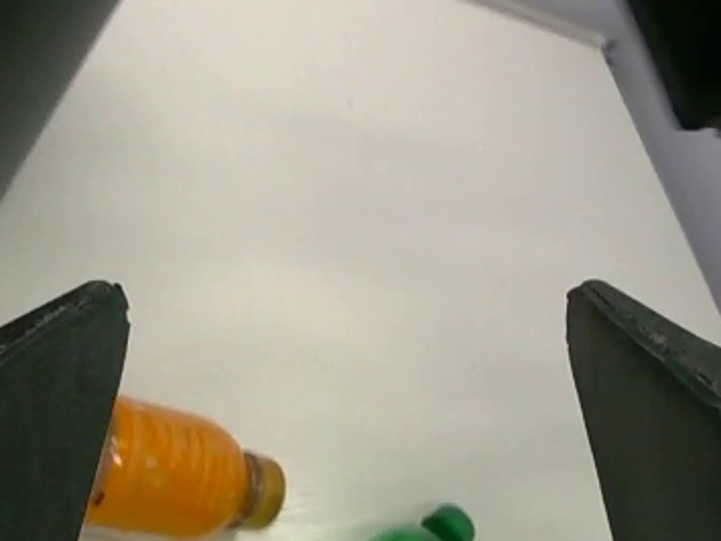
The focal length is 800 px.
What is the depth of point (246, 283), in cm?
52.4
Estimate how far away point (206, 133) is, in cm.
57.1
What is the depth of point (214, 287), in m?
0.508
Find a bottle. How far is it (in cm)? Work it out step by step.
Pixel: (175, 478)
Opposite edges: (177, 538), (207, 422)
Apparent size = √((207 - 177)² + (538 - 422)²) = 120 px
Actual size ≈ 5.5 cm
Depth = focal length · actual size / apparent size = 800 · 5.5 / 120 = 36.7 cm
